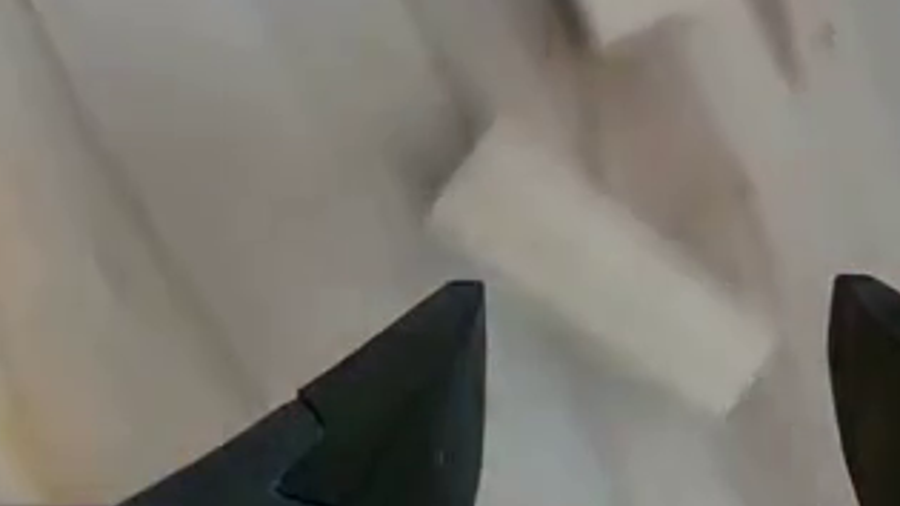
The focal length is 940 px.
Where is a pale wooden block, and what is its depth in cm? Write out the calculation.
Pixel: (527, 218)
Endpoints: (460, 167), (746, 386)
Span in pixels = sqrt((746 - 460)^2 + (386 - 167)^2) = 360 px
Physical span ≈ 7.4 cm
Depth = focal length * physical span / span in pixels = 940 * 7.4 / 360 = 19.3 cm
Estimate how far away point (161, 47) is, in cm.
16.7
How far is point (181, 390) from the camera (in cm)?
17.8
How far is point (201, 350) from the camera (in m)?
0.178
